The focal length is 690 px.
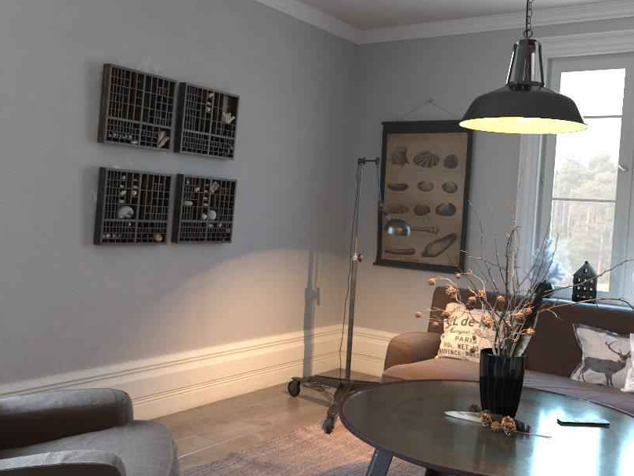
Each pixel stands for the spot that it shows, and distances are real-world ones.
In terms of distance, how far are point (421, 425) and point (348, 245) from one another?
313 centimetres

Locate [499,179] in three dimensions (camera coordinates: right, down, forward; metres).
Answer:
(1.31, -0.42, 4.96)

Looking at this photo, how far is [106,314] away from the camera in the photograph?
384 cm

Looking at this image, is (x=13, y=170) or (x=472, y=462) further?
(x=13, y=170)

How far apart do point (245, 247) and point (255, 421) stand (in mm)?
1181

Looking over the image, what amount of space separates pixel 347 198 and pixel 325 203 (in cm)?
32

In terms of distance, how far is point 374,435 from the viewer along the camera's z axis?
250 cm

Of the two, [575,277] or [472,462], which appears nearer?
[472,462]

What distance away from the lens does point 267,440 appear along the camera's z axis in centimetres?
371

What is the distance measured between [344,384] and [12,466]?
270cm

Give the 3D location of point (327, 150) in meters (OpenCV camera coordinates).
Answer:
(0.09, -0.68, 5.43)

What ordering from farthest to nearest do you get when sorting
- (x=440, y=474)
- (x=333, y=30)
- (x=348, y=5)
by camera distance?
(x=333, y=30), (x=348, y=5), (x=440, y=474)

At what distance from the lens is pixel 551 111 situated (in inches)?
98.7

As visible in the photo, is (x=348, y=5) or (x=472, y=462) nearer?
(x=472, y=462)

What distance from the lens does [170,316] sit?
4226 millimetres

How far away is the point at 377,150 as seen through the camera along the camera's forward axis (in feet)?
18.2

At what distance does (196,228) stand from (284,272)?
1.01 m

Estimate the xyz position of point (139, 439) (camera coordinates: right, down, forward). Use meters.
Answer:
(-0.62, 0.70, 2.43)

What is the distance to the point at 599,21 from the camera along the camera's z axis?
4557 mm

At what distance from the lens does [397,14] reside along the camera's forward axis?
16.5 feet

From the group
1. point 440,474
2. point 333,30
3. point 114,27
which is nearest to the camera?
point 440,474

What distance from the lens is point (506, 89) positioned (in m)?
2.61

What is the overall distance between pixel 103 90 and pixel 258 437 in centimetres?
206
